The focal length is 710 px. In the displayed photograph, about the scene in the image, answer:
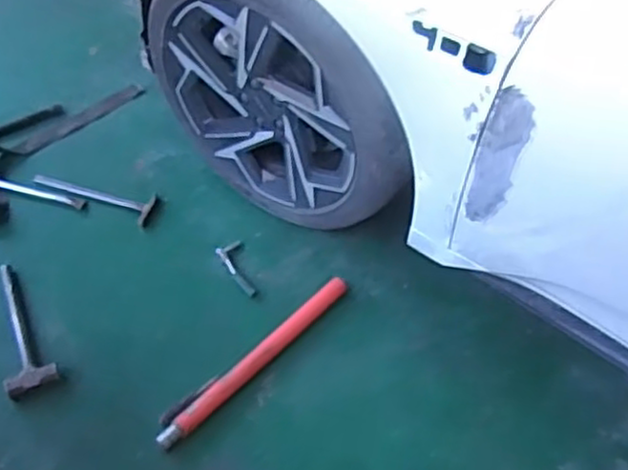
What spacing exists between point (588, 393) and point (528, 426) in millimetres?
167

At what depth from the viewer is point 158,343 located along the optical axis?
1539 millimetres

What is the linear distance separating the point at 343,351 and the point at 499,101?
69.7 centimetres

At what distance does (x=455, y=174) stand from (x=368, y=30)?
0.302m

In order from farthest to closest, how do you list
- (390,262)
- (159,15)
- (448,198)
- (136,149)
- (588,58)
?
(136,149) > (390,262) > (159,15) > (448,198) > (588,58)

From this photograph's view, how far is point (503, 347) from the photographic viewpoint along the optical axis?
163.1 cm

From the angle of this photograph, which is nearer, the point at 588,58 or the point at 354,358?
the point at 588,58

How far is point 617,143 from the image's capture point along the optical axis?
1266 millimetres

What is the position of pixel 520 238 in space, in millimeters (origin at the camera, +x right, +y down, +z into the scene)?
(409, 8, 1406)

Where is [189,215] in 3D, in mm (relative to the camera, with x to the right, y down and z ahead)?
(-310, -48, 1767)

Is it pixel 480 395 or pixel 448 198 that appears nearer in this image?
pixel 448 198

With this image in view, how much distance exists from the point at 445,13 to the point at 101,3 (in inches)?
58.48

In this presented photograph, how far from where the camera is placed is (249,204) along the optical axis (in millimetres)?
1798

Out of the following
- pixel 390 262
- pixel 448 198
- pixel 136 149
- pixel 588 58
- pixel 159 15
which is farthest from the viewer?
pixel 136 149

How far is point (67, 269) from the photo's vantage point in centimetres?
164.8

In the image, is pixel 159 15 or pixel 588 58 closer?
pixel 588 58

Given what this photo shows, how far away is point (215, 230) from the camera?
1.746 metres

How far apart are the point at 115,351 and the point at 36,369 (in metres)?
0.161

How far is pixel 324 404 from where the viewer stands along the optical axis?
4.955ft

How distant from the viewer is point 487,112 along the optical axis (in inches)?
44.80

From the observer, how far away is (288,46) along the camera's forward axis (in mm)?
1420

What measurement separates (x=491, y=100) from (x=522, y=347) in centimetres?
73.1

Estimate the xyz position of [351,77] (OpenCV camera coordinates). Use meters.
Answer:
(0.070, -0.293, 1.322)
